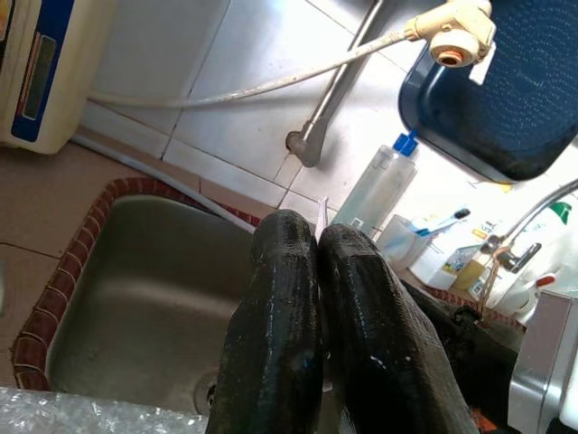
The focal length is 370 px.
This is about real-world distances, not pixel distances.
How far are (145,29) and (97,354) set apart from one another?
1.227 ft

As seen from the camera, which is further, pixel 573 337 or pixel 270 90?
pixel 270 90

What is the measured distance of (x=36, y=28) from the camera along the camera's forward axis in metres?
0.270

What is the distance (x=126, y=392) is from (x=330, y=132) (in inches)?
16.71

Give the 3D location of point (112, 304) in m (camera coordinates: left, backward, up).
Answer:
(0.213, -0.430, -0.106)

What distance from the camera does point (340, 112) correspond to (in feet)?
1.771

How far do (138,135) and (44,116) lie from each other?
0.180 m

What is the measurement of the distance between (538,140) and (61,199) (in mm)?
629

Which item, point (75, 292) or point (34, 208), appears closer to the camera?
point (75, 292)

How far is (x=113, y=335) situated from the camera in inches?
16.12

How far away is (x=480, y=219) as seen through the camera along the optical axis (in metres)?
0.604

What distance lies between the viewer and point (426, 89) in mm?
516

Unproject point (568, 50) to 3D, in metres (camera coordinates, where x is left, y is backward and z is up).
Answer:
(-0.376, -0.484, 0.223)

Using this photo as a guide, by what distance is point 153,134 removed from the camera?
0.483 m

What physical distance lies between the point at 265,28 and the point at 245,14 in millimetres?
30

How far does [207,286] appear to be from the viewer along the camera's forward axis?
504mm

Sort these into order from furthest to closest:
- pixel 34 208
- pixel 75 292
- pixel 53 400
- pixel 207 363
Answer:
pixel 207 363, pixel 34 208, pixel 75 292, pixel 53 400

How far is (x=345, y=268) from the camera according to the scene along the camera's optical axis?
0.232ft

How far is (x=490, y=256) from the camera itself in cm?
72.3

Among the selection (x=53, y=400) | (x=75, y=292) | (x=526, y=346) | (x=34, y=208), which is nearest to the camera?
(x=526, y=346)

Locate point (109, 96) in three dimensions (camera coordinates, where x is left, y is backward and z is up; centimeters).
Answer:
(22.4, -44.5, 14.7)

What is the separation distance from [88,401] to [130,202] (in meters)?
0.281
